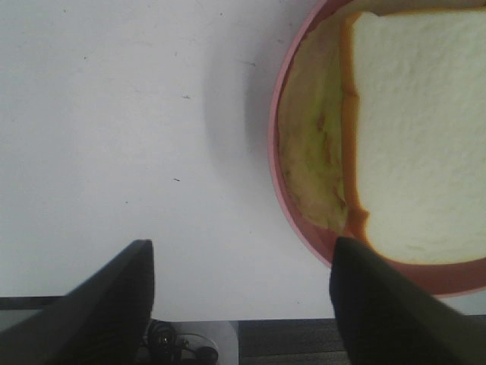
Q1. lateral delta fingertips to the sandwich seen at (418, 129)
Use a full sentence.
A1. Measured left/right from the fingertips, the sandwich seen at (418, 129) sits 0.088 m to the right.

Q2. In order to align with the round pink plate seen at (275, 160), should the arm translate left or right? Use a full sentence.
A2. Relative to the end effector, the round pink plate seen at (275, 160) falls on the right.

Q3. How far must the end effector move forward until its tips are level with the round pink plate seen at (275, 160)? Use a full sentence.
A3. Along the tool axis, the round pink plate seen at (275, 160) sits beyond the tool tip by 0.103 m.

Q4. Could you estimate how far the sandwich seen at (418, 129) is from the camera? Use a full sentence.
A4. The camera's distance to the sandwich seen at (418, 129) comes out to 0.190 m.

